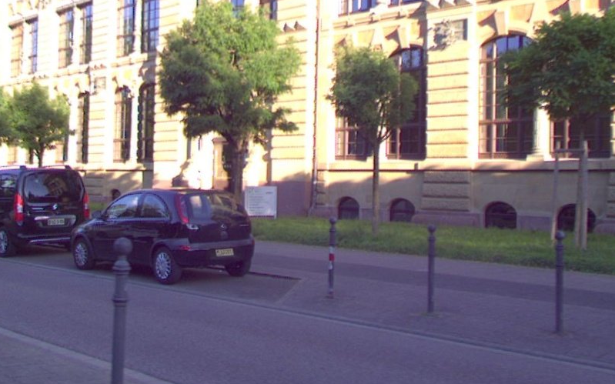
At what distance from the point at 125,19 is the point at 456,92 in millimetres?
20145

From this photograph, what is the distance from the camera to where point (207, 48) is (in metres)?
20.5

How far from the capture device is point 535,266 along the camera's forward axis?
14012 millimetres

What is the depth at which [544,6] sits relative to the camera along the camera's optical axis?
70.2 feet

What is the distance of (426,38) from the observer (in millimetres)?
23928

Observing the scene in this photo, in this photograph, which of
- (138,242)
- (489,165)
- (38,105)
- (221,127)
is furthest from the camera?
(38,105)

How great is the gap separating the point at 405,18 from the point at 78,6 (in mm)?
20961

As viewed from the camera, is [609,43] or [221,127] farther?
[221,127]

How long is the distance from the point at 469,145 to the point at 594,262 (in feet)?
31.5

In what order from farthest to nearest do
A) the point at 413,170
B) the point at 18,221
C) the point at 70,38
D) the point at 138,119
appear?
the point at 70,38 > the point at 138,119 > the point at 413,170 > the point at 18,221

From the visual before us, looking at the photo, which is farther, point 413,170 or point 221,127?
point 413,170

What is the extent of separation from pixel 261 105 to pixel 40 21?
987 inches

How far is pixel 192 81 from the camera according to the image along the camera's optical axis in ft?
66.6

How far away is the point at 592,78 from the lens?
14.2 m

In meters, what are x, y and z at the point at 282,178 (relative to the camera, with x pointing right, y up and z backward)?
(-0.89, 0.48, -27.36)

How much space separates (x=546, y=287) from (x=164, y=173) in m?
23.1

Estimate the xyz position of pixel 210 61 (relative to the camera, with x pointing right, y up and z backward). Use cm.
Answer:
(-257, 332, -1996)

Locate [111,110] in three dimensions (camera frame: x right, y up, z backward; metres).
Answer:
(-9.49, 3.84, -36.41)

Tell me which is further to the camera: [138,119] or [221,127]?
[138,119]

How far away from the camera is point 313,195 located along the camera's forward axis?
26.7 m

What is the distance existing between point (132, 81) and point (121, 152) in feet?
12.2

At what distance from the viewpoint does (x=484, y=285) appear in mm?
11430

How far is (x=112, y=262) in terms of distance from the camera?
1354cm
